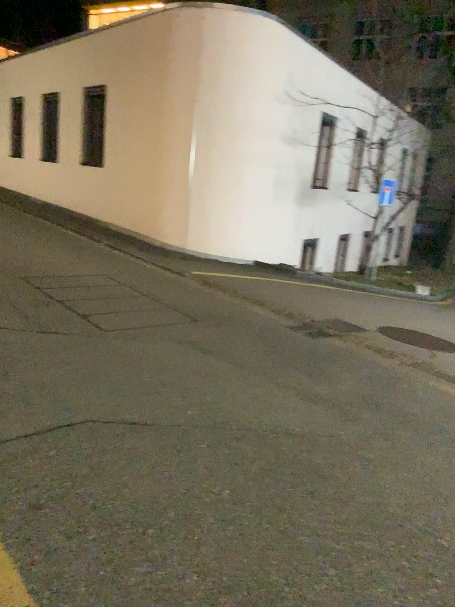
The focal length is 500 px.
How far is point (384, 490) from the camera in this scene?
2.88m

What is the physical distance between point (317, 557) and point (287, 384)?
1989 mm

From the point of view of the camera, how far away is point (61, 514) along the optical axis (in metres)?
2.31

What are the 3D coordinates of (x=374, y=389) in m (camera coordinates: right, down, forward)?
(1.29, 0.80, 4.38)

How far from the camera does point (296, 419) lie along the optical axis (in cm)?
361

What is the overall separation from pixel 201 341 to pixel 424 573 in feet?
9.87

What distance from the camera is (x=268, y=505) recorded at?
260 cm

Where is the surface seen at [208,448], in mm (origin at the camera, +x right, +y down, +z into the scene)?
(-110, 919, 3059)

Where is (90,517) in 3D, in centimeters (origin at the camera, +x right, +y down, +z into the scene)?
(-63, 101, 232)

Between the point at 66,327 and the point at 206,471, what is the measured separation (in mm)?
2485

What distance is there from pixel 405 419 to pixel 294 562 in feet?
6.42

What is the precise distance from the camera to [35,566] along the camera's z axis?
2.01m

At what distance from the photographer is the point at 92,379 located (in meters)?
3.76

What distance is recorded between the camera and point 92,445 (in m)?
2.89

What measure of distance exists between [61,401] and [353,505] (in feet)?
6.38

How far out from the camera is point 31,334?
443 cm

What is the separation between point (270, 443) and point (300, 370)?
145 centimetres

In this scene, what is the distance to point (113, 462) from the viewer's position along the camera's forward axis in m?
2.77
